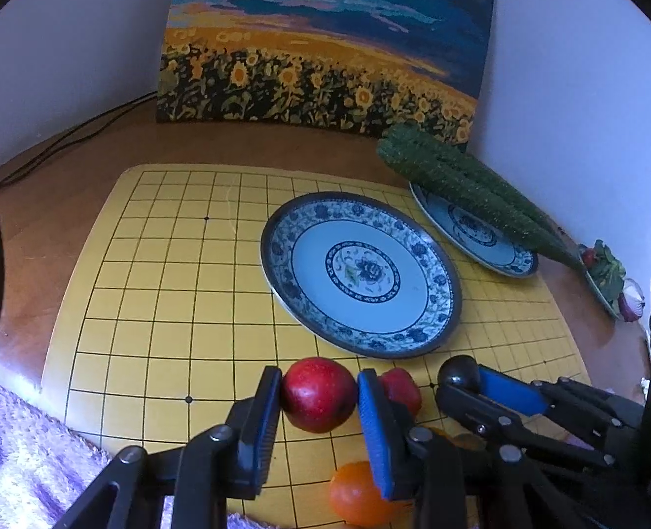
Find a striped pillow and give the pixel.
I can't answer that: there isn't a striped pillow in the photo.
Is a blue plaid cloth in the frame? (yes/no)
No.
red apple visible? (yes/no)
Yes.
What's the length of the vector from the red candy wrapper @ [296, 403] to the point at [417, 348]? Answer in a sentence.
This image doesn't seem to have a red candy wrapper in it.
